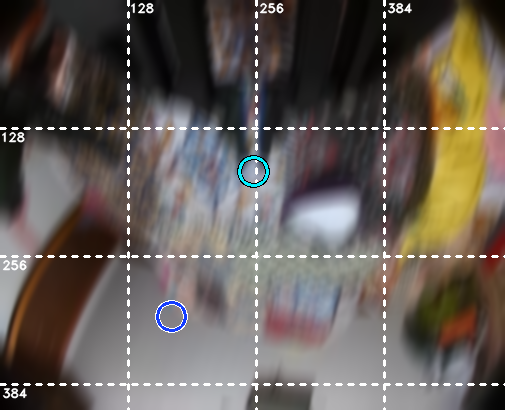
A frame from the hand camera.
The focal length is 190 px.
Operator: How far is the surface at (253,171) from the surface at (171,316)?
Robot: The vector from the surface at (253,171) to the surface at (171,316) has a length of 1663 millimetres.
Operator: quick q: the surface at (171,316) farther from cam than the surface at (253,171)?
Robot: Yes.
